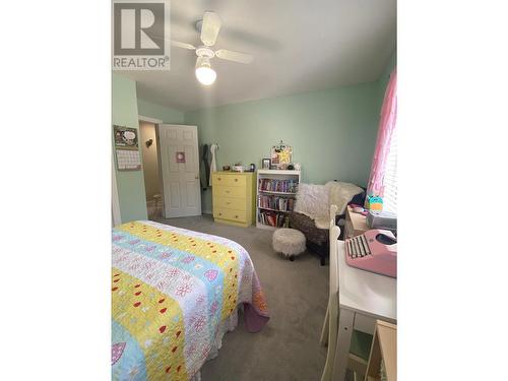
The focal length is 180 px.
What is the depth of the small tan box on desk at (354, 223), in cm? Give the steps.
Opposite edges: (348, 205), (348, 238)
Real size ~ 31.5 cm
Size in pixels = 238 - 205 = 33 px
Depth = focal length * real size / size in pixels = 180 * 31.5 / 33 = 171.8 cm
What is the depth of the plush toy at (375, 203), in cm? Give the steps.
Opposite edges: (367, 203), (383, 203)
Real size ~ 15.8 cm
Size in pixels = 383 - 367 = 16 px
Depth = focal length * real size / size in pixels = 180 * 15.8 / 16 = 177.8 cm
